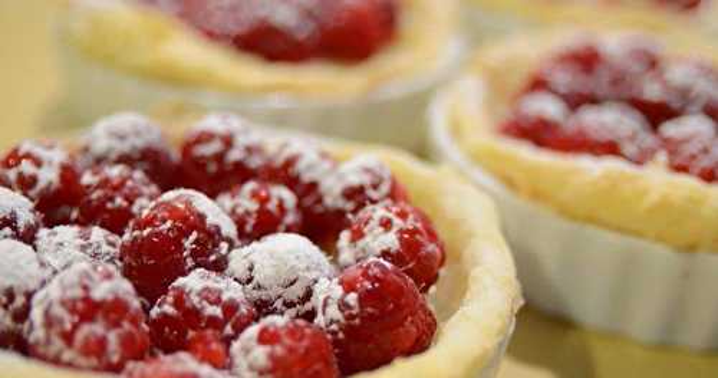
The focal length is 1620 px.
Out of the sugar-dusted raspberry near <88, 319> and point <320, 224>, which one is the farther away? point <320, 224>
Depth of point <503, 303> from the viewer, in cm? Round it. 29
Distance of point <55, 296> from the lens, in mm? 252
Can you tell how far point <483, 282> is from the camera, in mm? 295
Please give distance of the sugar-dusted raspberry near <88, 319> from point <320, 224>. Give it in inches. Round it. 3
